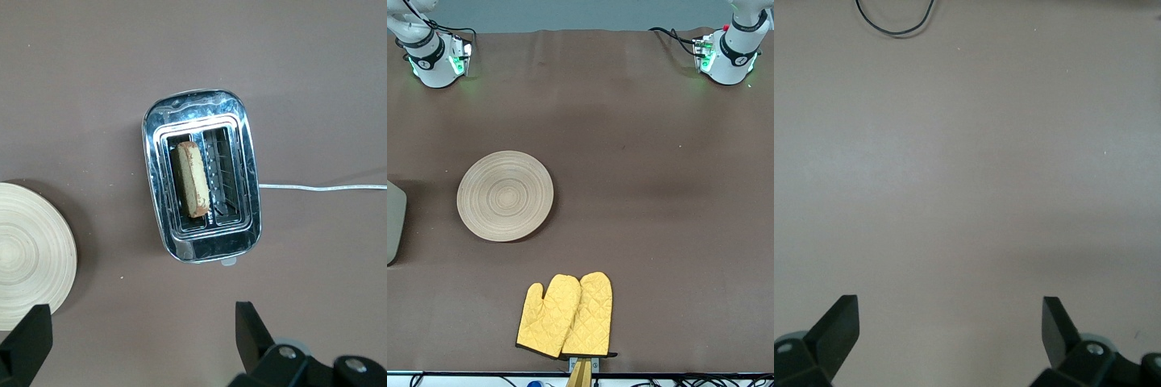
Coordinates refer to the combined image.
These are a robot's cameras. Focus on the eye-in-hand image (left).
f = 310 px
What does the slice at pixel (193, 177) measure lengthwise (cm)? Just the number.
10.1
